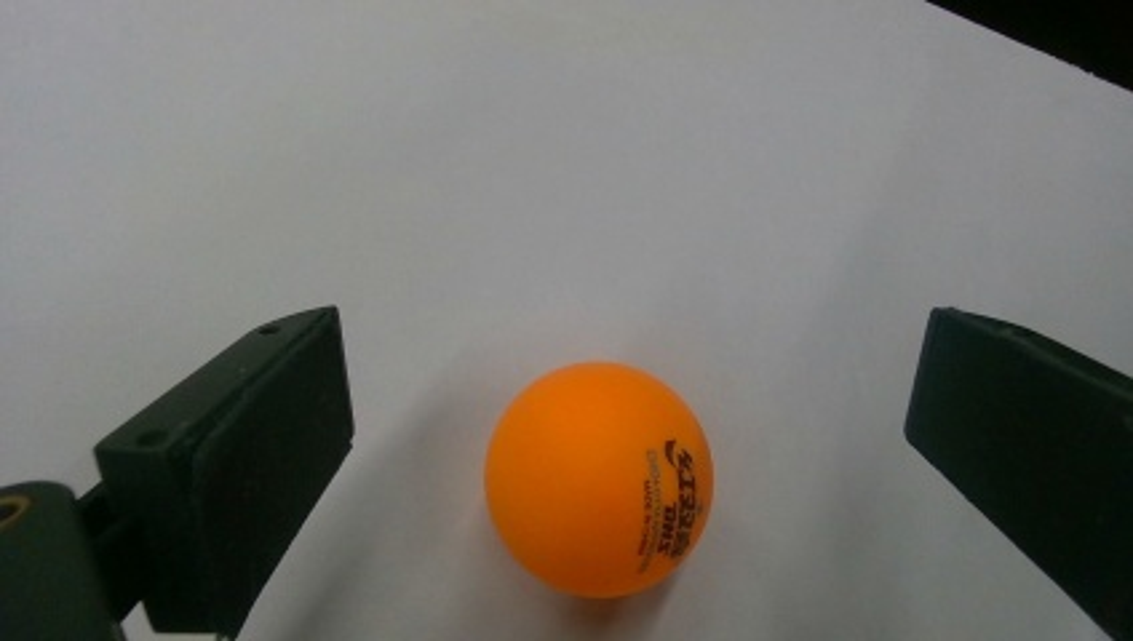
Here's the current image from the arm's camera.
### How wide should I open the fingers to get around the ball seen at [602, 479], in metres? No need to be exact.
0.04 m

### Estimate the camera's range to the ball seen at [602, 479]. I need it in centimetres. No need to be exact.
9 cm

